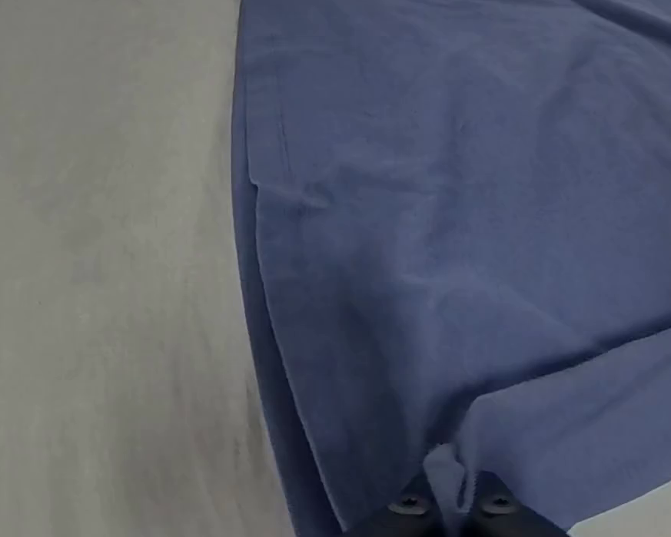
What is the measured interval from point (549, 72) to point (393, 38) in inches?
4.23

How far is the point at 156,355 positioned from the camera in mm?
171

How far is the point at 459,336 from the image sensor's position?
161 mm

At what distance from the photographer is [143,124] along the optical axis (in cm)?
24.9

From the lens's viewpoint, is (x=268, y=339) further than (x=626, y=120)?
No

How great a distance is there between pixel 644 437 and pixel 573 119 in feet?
0.600

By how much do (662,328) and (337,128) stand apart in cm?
19.1

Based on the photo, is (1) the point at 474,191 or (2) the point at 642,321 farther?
(1) the point at 474,191

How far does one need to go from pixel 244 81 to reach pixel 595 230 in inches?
8.72

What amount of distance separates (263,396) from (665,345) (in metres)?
0.167

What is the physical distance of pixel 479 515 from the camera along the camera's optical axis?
0.079m

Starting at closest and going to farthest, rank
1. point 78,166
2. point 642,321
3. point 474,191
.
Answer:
point 642,321 → point 474,191 → point 78,166

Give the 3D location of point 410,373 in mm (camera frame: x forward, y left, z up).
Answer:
(155, -27, -39)

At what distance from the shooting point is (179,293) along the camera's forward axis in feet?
0.606

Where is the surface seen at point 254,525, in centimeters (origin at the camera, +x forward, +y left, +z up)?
(13.9, 3.3, -9.0)

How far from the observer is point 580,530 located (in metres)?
0.122

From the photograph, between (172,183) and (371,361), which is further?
(172,183)

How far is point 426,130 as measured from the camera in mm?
223

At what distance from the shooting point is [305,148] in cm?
22.4

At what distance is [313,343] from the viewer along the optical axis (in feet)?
0.555

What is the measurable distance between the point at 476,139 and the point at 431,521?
0.191 meters

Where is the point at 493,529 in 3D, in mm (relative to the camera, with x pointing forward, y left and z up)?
(72, -29, -52)

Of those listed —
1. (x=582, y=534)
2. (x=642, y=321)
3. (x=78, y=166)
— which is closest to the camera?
(x=582, y=534)
